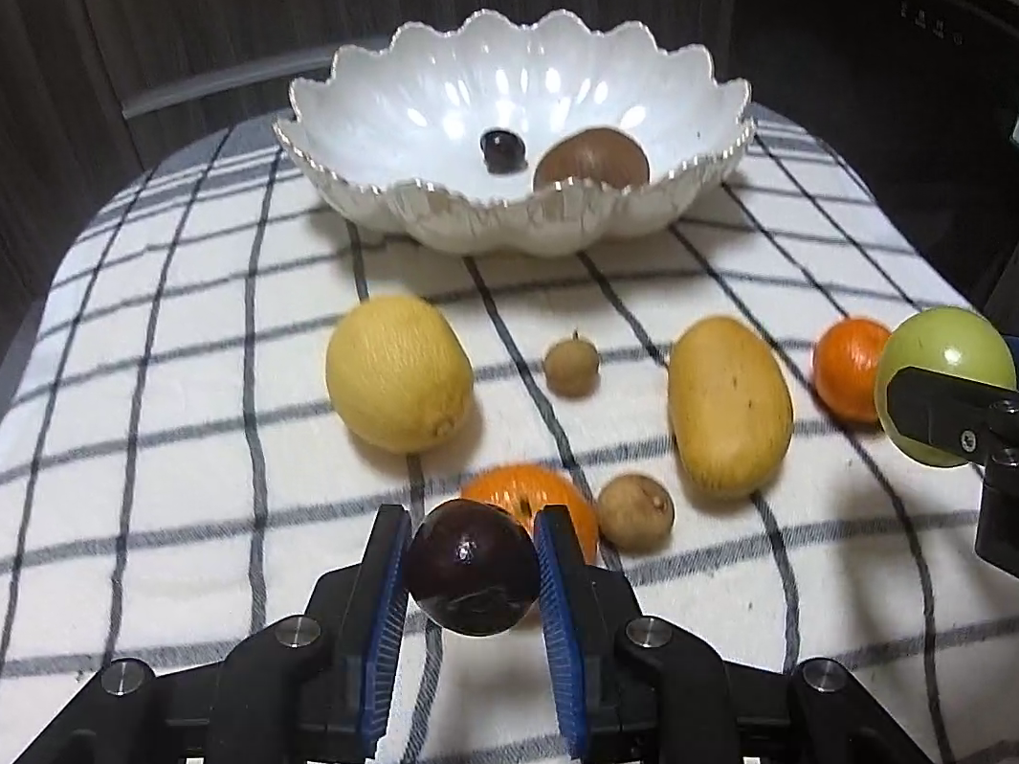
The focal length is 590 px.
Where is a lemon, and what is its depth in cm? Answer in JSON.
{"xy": [395, 364], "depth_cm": 20.0}
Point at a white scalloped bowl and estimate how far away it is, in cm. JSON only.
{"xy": [385, 139], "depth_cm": 38.3}
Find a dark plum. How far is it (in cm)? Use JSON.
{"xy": [470, 562], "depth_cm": 10.3}
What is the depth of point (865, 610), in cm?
16.6
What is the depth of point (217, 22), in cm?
69.5
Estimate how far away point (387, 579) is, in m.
0.090
